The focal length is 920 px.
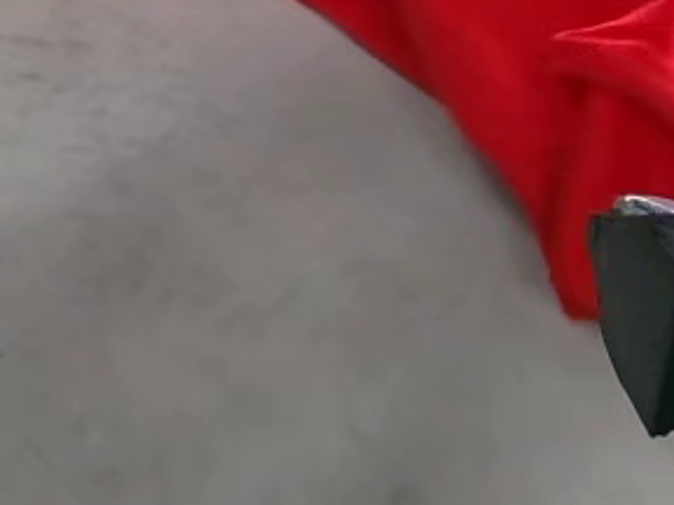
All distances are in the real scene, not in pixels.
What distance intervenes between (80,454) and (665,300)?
118mm

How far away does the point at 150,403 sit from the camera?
18.0 cm

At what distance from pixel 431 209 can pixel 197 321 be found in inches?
2.46

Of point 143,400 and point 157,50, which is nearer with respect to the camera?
point 143,400

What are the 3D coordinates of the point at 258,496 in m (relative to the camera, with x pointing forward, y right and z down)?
(0.169, -0.015, 0.043)

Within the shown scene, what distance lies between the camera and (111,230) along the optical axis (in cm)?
20.9

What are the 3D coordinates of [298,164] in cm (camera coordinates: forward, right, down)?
(22.7, -1.0, -2.2)

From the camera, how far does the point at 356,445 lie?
7.00 inches

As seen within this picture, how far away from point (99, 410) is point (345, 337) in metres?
0.052

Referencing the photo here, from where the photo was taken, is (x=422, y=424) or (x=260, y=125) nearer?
(x=422, y=424)

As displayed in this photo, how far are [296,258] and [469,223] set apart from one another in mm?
41

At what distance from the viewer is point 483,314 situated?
0.201m

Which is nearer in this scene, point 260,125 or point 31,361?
point 31,361

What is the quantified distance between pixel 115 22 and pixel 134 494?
151 mm

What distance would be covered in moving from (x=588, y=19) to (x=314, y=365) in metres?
0.106

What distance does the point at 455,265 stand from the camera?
0.686 ft

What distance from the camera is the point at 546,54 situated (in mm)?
212

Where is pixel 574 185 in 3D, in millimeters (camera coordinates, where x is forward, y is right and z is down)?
(197, 48, -14)

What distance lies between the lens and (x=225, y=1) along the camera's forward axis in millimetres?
273

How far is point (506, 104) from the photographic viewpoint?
0.221 metres

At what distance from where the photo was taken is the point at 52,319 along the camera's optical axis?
19.1cm
